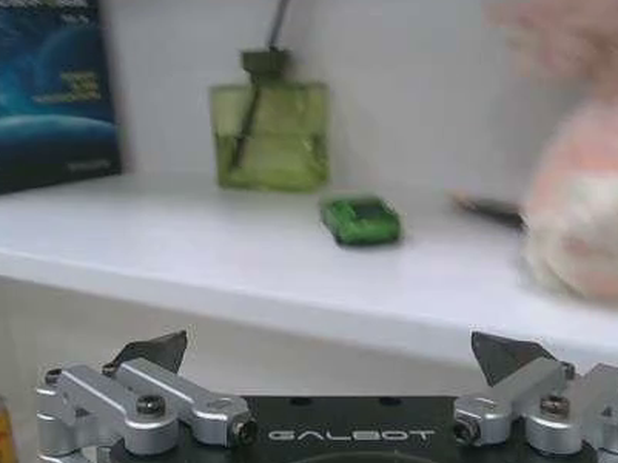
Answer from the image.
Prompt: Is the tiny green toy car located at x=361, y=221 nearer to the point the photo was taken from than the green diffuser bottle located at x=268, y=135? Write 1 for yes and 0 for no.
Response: 1

